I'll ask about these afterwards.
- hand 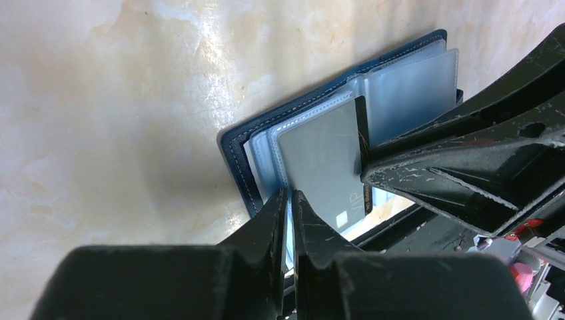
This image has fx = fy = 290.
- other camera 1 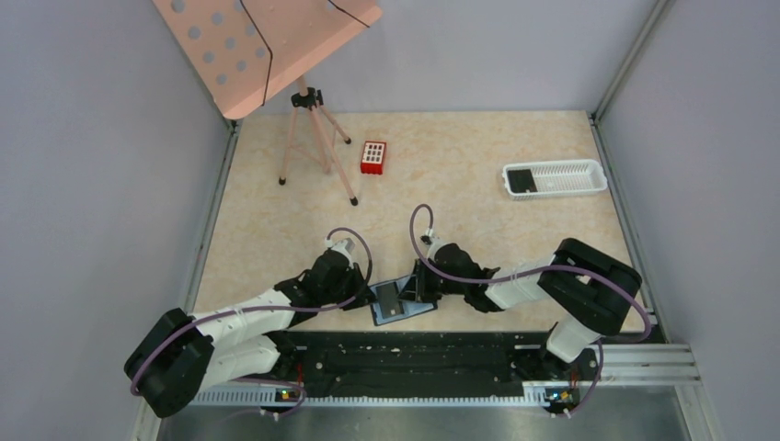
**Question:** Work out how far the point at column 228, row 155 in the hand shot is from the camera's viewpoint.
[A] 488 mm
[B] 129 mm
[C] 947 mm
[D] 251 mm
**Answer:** [B]

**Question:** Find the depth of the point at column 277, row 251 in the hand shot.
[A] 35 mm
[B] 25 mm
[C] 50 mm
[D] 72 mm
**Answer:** [D]

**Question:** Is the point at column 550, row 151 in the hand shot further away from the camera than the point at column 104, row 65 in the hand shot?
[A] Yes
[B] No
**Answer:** [A]

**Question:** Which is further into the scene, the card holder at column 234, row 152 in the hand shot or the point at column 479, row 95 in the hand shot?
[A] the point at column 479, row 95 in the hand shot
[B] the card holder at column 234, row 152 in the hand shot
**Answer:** [A]

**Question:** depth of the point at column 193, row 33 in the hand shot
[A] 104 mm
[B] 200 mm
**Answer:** [A]

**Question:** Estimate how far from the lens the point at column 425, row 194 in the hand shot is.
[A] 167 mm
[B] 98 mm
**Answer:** [A]

